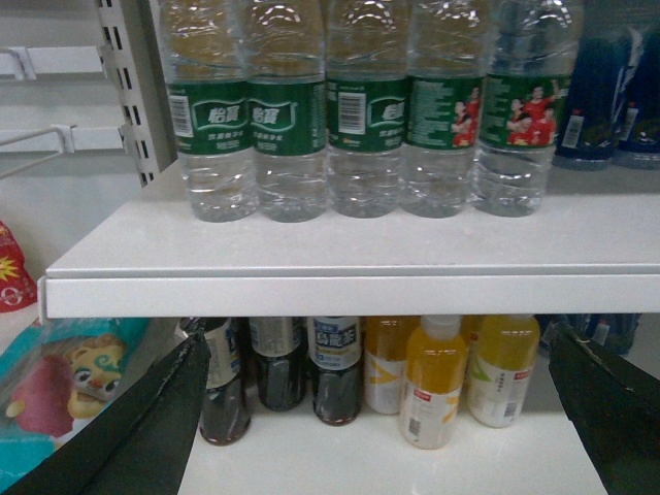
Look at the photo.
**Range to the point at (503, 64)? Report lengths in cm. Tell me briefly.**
Maybe 32.0 cm.

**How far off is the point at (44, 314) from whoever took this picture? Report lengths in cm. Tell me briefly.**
I'd estimate 30.3 cm.

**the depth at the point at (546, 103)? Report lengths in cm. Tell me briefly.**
The camera is 31.9 cm from the point at (546, 103).

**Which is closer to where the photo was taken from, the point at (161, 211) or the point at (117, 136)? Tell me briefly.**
Going with the point at (161, 211).

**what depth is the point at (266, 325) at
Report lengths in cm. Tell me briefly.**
Somewhere near 47.9 cm.

